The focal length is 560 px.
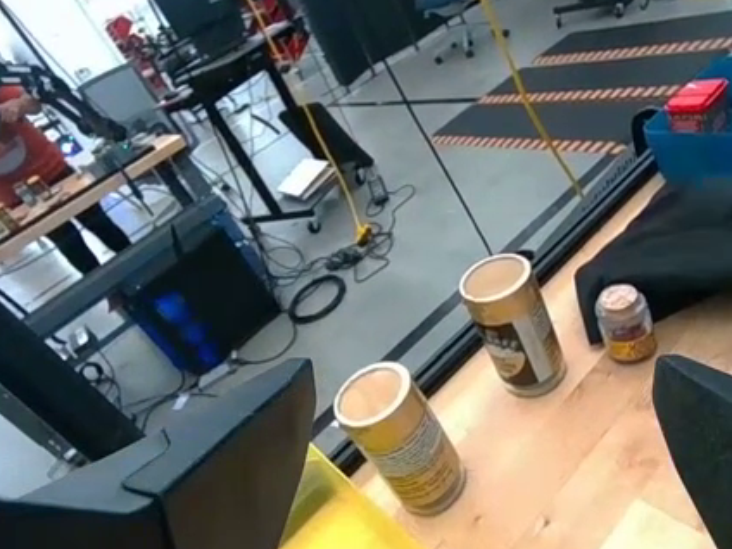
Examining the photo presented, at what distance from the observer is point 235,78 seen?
9.700ft

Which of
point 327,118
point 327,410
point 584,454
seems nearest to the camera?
point 584,454

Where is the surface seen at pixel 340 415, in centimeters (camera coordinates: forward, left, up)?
(38.5, 1.6, -9.6)

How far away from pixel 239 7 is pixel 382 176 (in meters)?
1.188

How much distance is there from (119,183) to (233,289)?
2.026 feet

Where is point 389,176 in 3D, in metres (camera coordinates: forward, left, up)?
(3.422, -0.149, 0.591)

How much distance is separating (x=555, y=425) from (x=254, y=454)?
0.393 meters

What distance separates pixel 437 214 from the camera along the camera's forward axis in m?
2.743

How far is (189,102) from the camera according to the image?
3002 millimetres

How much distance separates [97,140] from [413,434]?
277.7 centimetres

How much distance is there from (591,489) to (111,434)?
5.031 ft

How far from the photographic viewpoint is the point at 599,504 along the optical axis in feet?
1.186

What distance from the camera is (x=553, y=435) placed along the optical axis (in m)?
0.422

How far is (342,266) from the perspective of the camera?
2.767 metres

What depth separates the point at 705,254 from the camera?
0.435 metres

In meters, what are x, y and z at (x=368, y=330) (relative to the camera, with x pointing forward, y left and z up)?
(2.222, -0.015, -0.222)

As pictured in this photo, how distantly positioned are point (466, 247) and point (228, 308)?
1.076m

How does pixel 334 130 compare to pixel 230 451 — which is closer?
pixel 230 451

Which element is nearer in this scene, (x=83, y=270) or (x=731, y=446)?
(x=731, y=446)

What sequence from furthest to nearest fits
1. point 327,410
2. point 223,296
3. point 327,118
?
point 327,118 → point 223,296 → point 327,410

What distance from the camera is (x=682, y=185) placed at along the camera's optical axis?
0.534m

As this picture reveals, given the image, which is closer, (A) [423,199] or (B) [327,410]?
(B) [327,410]

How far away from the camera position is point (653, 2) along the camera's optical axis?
381.5 centimetres
